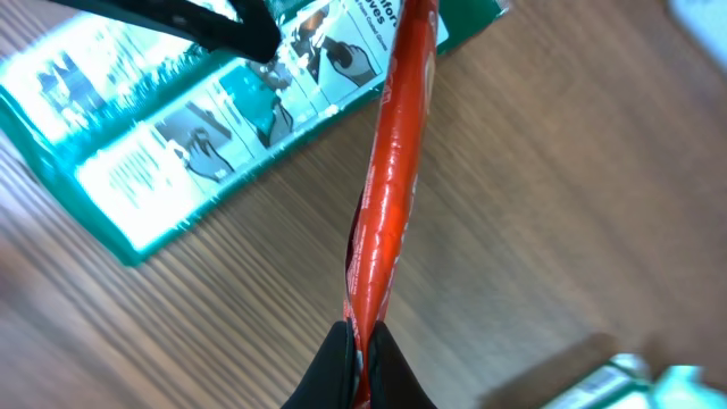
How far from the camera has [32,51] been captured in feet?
0.69

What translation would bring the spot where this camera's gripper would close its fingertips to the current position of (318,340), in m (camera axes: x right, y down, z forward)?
(-0.028, 0.058, 0.154)

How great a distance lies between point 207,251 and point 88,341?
10.2cm

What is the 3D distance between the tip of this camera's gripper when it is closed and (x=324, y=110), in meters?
0.16

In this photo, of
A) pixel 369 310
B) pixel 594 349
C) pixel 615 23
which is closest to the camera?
pixel 369 310

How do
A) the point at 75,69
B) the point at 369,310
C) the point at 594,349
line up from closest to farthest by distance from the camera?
the point at 369,310
the point at 75,69
the point at 594,349

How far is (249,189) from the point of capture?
9.37 inches

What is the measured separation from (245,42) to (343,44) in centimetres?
10.1

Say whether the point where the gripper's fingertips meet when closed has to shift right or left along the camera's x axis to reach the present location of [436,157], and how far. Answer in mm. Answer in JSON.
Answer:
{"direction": "right", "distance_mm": 50}

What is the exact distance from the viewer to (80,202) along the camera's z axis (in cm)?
22.5

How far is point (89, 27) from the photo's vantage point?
0.21 meters

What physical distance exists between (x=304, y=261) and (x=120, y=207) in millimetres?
119

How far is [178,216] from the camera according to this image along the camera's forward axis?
0.23 m

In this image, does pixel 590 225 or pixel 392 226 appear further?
pixel 590 225

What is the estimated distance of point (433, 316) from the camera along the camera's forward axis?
250 mm

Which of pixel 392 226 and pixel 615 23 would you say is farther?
pixel 615 23

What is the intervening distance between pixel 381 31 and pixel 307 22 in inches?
1.72

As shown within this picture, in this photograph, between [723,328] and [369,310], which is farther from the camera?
[723,328]

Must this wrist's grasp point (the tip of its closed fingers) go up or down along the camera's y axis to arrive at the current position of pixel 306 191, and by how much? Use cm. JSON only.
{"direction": "up", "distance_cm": 4.3}

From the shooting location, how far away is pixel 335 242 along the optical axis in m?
0.24

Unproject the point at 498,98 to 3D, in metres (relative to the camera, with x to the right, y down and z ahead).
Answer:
(0.090, -0.068, 0.238)

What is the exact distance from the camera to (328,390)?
0.06 meters

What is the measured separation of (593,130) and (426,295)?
156 mm

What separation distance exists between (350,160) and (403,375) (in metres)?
0.18

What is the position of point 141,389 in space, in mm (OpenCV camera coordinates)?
(-149, 127, 249)

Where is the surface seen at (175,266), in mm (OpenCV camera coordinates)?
(-121, 41, 241)

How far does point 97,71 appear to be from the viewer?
21.4cm
